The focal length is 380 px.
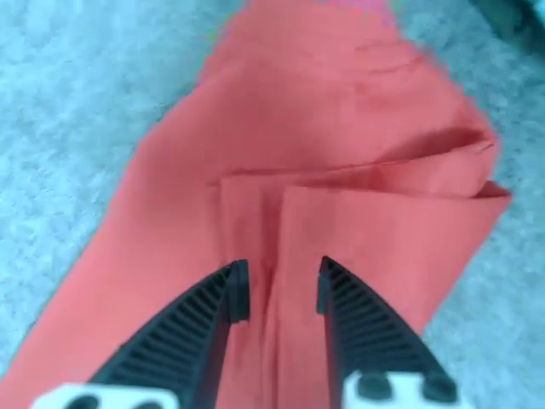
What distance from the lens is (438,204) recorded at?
128mm

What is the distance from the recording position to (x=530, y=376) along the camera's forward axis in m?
0.161

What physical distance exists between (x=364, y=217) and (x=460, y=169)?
34 mm

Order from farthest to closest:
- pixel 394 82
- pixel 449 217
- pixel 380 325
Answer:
pixel 394 82, pixel 449 217, pixel 380 325

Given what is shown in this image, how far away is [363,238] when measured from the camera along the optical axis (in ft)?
0.445

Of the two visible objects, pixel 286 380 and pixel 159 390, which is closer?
pixel 159 390

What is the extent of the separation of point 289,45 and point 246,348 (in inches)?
5.06

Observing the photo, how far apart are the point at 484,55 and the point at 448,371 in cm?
13.2

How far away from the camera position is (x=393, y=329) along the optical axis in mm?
94

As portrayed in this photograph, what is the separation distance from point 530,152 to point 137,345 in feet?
0.531

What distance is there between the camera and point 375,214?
0.134 m

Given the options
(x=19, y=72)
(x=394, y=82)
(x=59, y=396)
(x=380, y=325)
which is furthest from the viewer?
(x=19, y=72)

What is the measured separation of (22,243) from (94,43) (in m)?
0.099

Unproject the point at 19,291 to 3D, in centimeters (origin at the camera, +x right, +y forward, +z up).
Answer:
(-12.1, 18.4, -4.1)

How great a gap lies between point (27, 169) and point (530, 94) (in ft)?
0.730

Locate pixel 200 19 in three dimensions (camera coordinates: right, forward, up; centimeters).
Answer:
(-3.1, 16.9, 8.1)

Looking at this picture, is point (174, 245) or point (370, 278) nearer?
point (370, 278)

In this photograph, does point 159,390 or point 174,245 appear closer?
point 159,390

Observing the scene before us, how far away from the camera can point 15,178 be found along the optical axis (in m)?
0.182

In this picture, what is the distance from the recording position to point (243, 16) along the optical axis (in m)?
0.164

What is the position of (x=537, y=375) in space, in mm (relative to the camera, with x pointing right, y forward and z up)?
(112, 161, -71)

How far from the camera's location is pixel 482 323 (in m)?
0.162

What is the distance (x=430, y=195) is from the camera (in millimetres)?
128
